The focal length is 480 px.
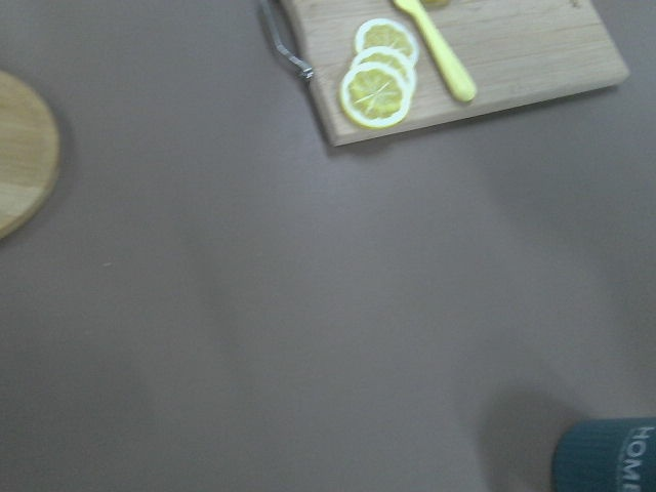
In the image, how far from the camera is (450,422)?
341 millimetres

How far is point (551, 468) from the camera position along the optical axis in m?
0.347

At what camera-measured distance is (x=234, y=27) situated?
405 mm

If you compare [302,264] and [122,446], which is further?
[302,264]

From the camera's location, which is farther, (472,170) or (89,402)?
(472,170)

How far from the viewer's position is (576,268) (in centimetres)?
41.0

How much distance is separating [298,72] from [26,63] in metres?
0.207

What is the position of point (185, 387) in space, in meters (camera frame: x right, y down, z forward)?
(-0.093, 0.090, 0.308)

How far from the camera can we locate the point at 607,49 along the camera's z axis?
486 millimetres

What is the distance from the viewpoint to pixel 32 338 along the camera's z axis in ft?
0.973

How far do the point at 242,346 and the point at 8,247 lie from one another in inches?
6.51

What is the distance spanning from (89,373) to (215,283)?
96mm

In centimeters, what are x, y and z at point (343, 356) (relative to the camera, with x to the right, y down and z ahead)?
(1.1, 7.6, 33.9)

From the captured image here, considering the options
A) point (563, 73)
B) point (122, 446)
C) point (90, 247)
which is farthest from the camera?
point (563, 73)

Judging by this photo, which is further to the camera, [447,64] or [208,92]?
[447,64]

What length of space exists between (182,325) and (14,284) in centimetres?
10.8

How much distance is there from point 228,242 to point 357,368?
129mm

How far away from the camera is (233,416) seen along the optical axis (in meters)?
0.309

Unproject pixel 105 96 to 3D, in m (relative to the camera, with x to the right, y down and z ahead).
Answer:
(-0.168, -0.115, 0.358)

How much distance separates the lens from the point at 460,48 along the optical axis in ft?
1.433

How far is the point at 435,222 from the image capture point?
391 millimetres

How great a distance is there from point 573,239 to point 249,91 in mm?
306

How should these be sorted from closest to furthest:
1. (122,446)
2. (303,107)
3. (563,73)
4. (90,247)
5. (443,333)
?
(122,446)
(90,247)
(443,333)
(303,107)
(563,73)
